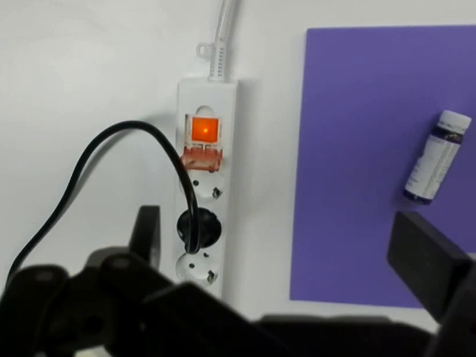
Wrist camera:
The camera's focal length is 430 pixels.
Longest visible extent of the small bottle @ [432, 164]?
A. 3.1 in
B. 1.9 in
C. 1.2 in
A
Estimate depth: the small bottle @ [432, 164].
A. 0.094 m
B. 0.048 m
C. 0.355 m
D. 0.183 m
C
